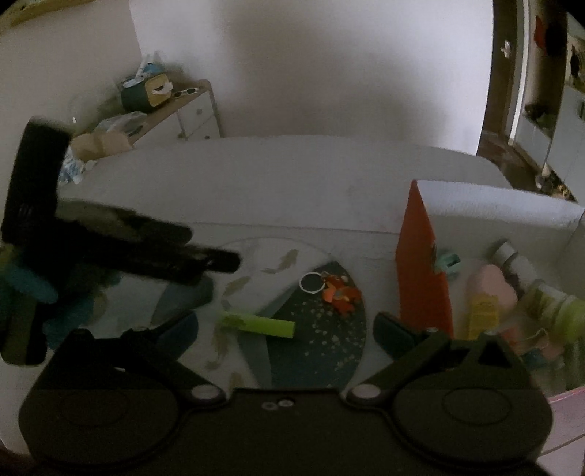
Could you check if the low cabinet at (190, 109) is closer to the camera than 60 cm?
no
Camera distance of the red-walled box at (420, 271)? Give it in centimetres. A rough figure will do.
roughly 21 cm
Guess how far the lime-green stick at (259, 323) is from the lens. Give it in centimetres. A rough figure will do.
roughly 26 cm
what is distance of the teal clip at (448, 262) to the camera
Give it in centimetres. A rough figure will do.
roughly 27 cm
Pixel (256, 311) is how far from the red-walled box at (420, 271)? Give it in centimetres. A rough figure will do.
roughly 17 cm
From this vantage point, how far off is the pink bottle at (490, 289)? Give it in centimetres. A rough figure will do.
roughly 23 cm
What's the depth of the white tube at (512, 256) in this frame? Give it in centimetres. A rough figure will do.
roughly 24 cm
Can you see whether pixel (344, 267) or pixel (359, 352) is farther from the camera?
pixel (344, 267)
